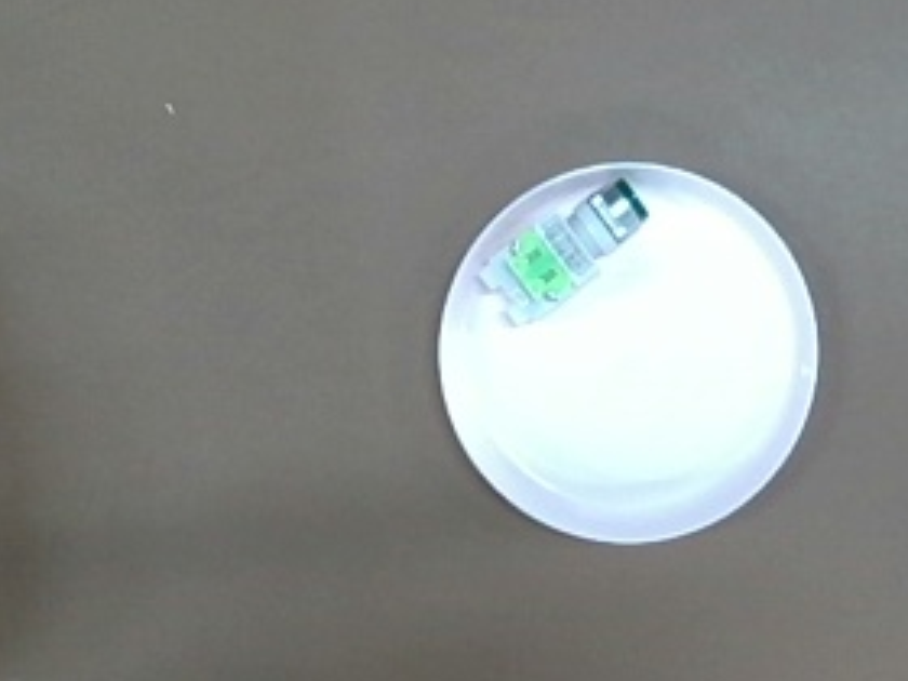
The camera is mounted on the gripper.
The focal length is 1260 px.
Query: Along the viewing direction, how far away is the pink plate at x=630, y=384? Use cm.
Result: The camera is 63.0 cm from the pink plate at x=630, y=384.
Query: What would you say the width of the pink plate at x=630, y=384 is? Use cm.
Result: It's about 18.6 cm across.
